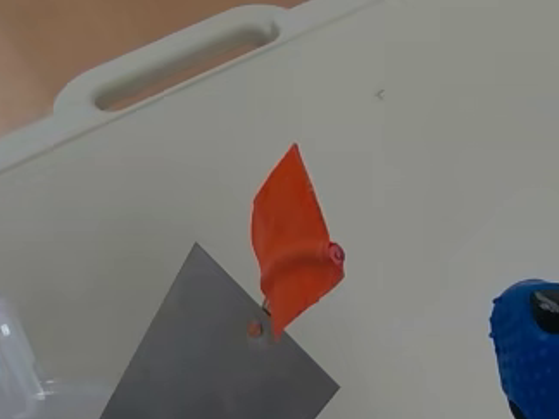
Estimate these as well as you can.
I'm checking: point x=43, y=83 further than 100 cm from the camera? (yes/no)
no

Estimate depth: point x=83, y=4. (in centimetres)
71 cm

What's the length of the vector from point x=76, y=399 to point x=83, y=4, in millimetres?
540 mm

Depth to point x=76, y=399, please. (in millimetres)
259 mm

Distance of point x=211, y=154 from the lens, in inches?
13 in

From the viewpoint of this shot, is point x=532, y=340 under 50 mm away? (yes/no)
no

